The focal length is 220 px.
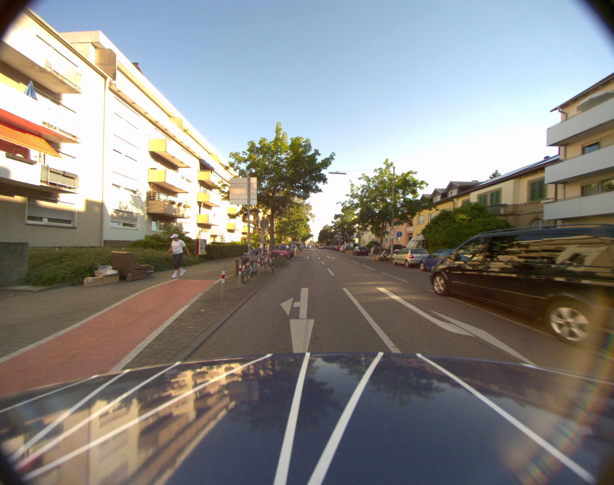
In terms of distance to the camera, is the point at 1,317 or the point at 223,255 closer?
the point at 1,317

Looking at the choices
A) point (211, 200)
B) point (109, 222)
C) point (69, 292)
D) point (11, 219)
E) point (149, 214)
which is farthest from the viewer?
point (211, 200)

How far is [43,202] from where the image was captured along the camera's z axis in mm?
11568

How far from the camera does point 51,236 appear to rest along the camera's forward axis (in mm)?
11874

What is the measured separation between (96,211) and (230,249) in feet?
28.9

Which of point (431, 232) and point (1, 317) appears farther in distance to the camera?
point (431, 232)

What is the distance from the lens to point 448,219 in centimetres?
1863

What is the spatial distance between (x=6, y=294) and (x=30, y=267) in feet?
4.54

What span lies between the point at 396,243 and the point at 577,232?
3083 cm

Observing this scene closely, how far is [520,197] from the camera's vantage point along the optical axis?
758 inches

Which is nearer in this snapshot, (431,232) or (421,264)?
(421,264)

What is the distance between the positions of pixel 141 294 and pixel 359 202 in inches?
828

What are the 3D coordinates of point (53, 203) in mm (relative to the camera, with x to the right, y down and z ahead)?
(-14174, -2294, 12016)

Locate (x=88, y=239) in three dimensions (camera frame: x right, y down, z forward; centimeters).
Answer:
(-1408, -35, 1383)

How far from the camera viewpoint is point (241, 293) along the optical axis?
6.99m

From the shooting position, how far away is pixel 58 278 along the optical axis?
617 centimetres

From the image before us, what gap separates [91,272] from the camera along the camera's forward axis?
6.78 metres

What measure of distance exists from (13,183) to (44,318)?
31.9 ft

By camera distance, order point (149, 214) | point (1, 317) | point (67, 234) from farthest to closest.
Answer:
point (149, 214) > point (67, 234) > point (1, 317)

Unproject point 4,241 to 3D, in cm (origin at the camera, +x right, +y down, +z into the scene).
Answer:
(-1411, -14, 1000)

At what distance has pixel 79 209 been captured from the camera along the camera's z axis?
13.2 m

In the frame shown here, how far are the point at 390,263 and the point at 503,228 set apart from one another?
875 centimetres

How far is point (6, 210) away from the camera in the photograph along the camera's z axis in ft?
33.0
